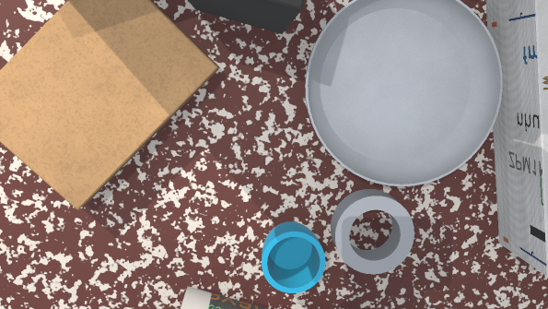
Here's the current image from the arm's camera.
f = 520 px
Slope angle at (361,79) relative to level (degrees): 0
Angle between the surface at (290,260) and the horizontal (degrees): 0
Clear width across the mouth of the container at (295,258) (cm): 3
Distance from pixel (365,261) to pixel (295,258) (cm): 4
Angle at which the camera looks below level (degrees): 81
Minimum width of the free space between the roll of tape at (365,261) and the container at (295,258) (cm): 1
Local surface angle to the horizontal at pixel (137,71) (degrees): 0
